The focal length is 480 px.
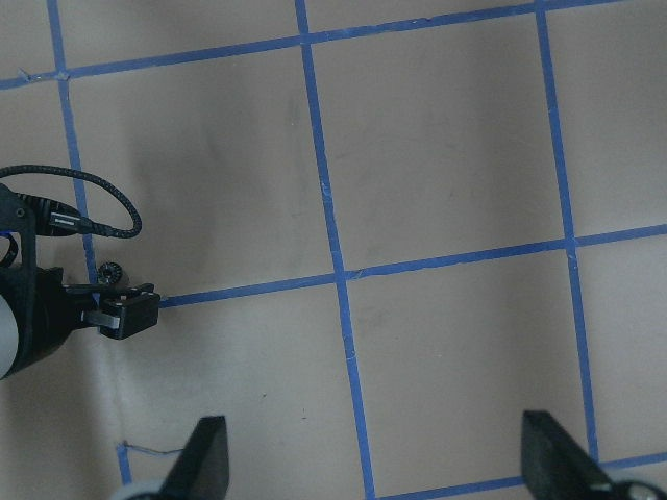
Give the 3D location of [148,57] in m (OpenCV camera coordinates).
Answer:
(-0.185, -0.190, 0.479)

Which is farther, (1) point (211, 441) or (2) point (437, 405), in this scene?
(2) point (437, 405)

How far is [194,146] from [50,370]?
10.68 inches

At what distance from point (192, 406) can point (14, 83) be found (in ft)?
1.21

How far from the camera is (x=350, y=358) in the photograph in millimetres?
498

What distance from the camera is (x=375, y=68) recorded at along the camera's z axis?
0.48 metres

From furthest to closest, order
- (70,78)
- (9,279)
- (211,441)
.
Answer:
(70,78) → (9,279) → (211,441)

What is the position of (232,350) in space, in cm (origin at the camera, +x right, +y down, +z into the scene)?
(-10.5, 10.3, 49.5)

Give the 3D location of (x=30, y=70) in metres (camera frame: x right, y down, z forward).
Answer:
(-0.302, -0.178, 0.477)

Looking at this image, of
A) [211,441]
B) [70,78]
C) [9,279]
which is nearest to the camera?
[211,441]

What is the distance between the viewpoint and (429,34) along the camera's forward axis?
0.48m

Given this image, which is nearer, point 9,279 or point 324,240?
point 9,279

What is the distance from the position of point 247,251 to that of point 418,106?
22.5 cm

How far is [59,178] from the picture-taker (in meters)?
0.48

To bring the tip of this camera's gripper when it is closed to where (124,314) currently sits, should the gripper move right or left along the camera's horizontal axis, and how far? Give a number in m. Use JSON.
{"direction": "left", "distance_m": 0.180}

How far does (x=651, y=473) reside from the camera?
50.9cm

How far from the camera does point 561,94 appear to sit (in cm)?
48.8

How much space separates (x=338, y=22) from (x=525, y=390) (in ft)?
1.38

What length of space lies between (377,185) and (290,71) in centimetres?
14.3

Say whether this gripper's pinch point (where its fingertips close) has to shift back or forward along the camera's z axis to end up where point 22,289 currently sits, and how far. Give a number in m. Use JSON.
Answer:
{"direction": "forward", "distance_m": 0.172}

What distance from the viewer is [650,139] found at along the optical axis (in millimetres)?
492

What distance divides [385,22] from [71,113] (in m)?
0.32

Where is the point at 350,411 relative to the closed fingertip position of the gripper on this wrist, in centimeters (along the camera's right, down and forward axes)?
(0.4, 11.0, 34.0)

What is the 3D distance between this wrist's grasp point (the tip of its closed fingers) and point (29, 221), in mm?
291

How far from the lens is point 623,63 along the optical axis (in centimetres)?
48.8

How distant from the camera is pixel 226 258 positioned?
0.49 meters
